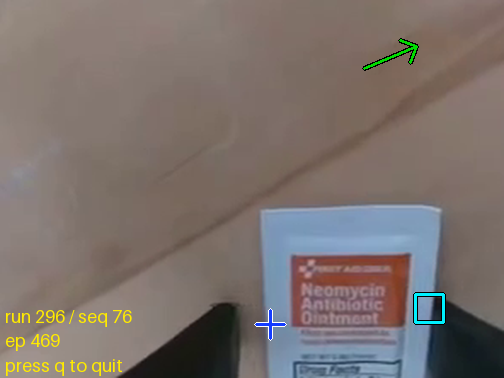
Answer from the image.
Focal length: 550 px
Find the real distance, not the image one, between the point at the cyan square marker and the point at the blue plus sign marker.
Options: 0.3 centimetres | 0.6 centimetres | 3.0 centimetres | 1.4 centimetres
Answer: 3.0 centimetres
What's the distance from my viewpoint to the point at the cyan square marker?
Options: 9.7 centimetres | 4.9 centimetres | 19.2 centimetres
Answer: 9.7 centimetres
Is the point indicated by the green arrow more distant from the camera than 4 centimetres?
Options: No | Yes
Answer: Yes
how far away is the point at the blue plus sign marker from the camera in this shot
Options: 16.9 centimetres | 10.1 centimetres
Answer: 10.1 centimetres
